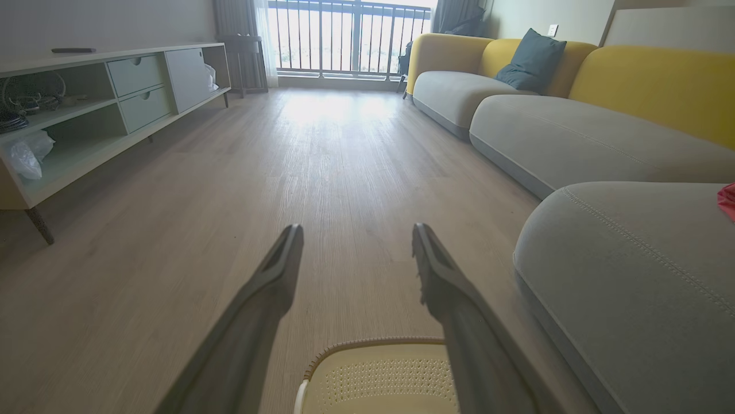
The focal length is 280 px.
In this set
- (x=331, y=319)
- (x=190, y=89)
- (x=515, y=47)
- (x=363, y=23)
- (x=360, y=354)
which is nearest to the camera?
(x=360, y=354)

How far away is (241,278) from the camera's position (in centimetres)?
76.6

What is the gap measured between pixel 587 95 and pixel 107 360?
225.0 cm

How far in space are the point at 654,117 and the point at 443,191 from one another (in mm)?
1007

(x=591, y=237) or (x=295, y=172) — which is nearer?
(x=591, y=237)

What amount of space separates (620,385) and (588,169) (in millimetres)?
745

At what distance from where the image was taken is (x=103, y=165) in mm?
1325

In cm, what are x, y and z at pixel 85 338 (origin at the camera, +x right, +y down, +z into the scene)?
(-61.8, 30.9, 58.7)

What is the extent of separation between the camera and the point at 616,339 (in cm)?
43.3

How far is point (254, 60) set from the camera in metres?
2.892

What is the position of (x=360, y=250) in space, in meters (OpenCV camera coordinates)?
(-0.019, 0.163, 0.893)

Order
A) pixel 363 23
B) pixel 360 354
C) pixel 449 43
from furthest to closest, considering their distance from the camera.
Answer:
pixel 363 23, pixel 449 43, pixel 360 354

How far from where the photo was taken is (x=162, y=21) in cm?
193.5

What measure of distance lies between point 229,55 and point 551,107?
2.829 meters

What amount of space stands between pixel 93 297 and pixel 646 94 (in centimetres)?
219.3

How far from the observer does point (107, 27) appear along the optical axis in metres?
1.427

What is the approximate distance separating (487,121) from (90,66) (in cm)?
178.5

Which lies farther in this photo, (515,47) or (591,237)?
(515,47)

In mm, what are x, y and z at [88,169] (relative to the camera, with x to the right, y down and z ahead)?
(-956, -102, 936)

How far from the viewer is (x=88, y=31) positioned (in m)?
1.303

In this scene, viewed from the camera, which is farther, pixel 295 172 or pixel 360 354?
pixel 295 172

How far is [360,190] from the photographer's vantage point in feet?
4.048

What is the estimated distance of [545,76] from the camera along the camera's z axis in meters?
1.762
